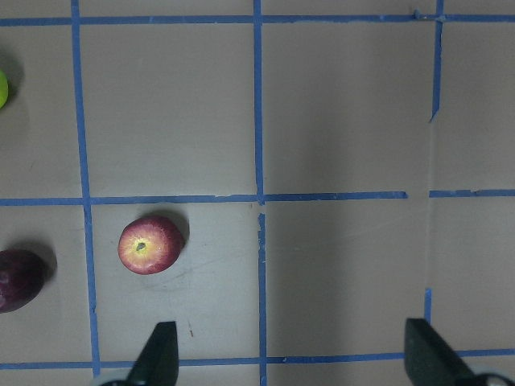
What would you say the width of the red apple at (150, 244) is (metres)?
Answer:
0.079 m
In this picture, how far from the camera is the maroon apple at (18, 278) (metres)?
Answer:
0.460 m
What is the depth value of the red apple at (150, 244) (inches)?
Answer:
18.0 in
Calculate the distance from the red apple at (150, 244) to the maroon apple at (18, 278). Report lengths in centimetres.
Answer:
17.1 cm
